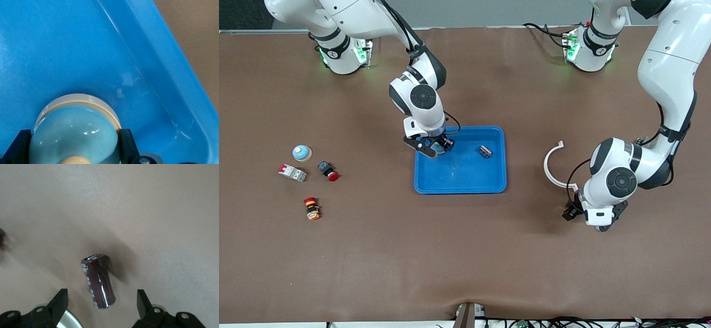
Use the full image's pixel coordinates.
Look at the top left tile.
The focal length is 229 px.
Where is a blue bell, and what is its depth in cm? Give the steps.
Location: (75, 150)
Edge pixels: (29, 144), (117, 144)
Size in pixels = 117 - 29 = 88 px
Actual size: about 5.2 cm
Depth = focal length * actual size / size in pixels = 229 * 5.2 / 88 = 13.5 cm
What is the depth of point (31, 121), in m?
0.171
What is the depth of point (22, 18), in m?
0.159
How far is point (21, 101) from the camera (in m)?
0.169
